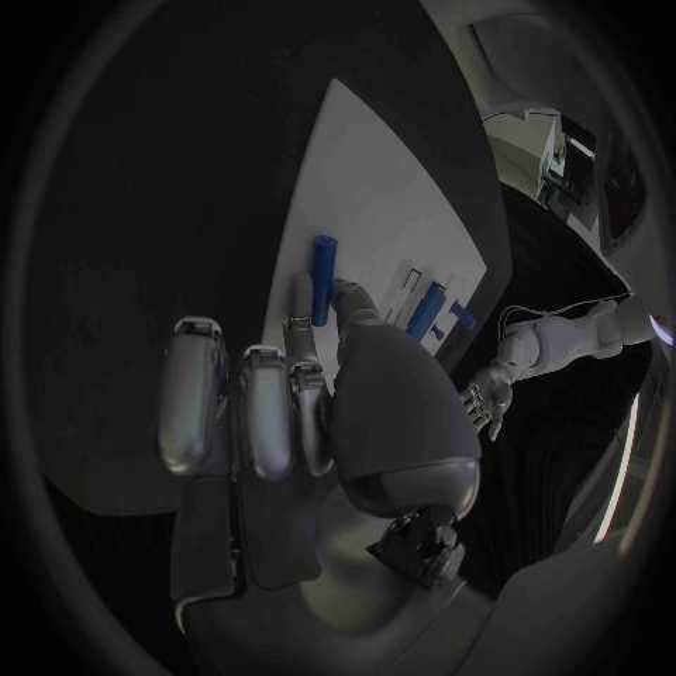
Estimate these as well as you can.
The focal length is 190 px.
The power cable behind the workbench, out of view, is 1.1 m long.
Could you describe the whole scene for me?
A dim, wide-angle view looks along a grey robotic hand whose fingertips are at a blue cylinder over a white board. More blue pieces lie on the board to the right, and a second robotic arm extends in from the right edge. The surface around the board is dark, and there are bright strips of light near the right side.
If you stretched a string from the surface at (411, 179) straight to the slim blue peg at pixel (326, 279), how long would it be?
99 millimetres
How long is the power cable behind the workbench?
1.1 m
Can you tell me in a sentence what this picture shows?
A robotic hand is holding a blue cylinder above a white board on a dark surface, with another robotic hand off to the right.
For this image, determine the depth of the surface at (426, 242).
177 millimetres
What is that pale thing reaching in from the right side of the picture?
It is a robotic arm with a jointed, fingered hand.
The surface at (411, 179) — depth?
127 millimetres
